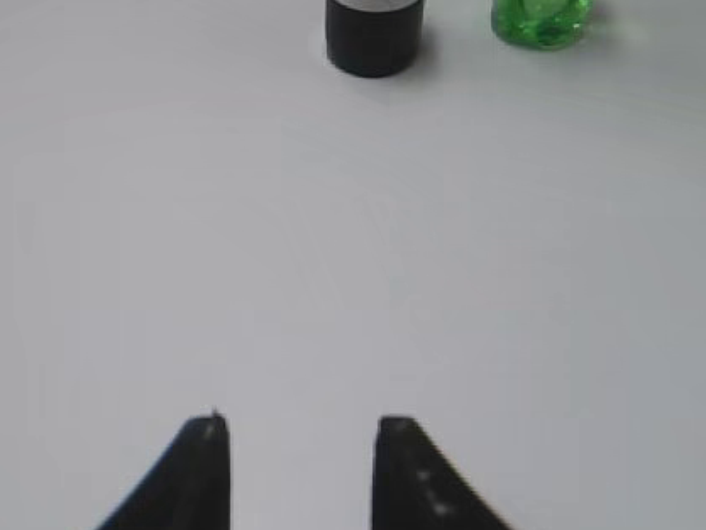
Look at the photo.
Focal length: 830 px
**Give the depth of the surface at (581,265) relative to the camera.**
44.7cm

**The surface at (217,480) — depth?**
10.0cm

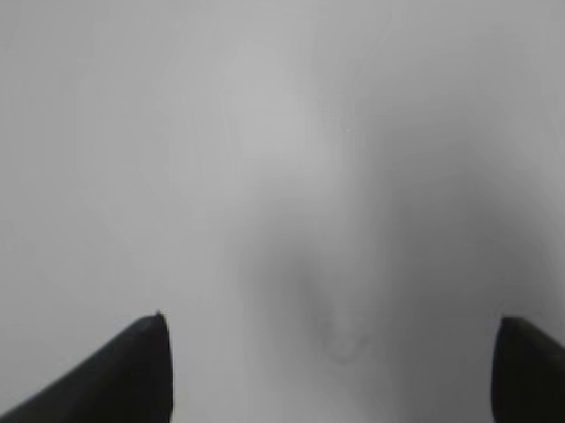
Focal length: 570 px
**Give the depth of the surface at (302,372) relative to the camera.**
26.2cm

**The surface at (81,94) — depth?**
26.2cm

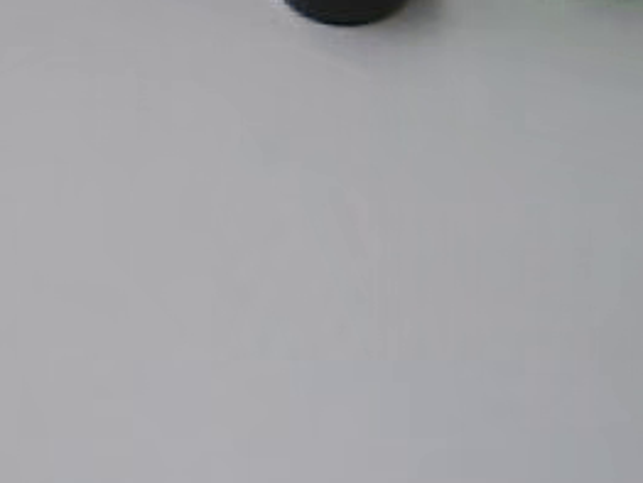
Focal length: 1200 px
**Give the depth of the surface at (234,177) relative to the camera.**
48.8cm

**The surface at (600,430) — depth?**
40.8cm

